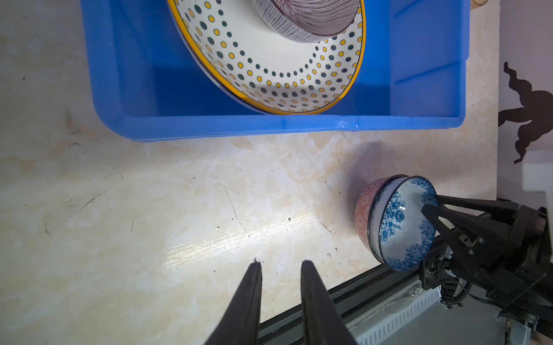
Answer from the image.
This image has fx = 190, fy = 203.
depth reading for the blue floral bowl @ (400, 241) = 0.290 m
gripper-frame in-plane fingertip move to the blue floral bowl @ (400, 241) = 0.185 m to the right, 0.138 m down
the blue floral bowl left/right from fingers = 0.185 m to the right
